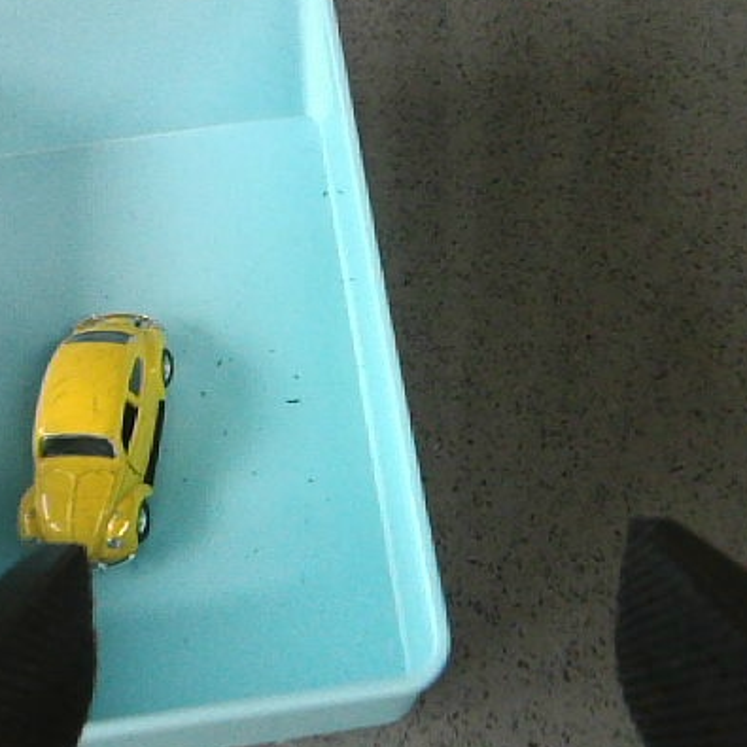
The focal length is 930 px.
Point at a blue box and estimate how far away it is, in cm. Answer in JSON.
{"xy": [21, 150], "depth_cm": 46.6}
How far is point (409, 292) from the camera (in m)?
0.427
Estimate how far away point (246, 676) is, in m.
0.344
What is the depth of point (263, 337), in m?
0.415
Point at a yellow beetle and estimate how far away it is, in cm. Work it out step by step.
Location: (101, 413)
Opposite edges: (34, 426), (159, 445)
Apparent span = √((159 - 34)² + (445 - 426)²) = 126 px
Physical span ≈ 5.0 cm
Depth = focal length × physical span / apparent span = 930 × 5.0 / 126 = 36.9 cm
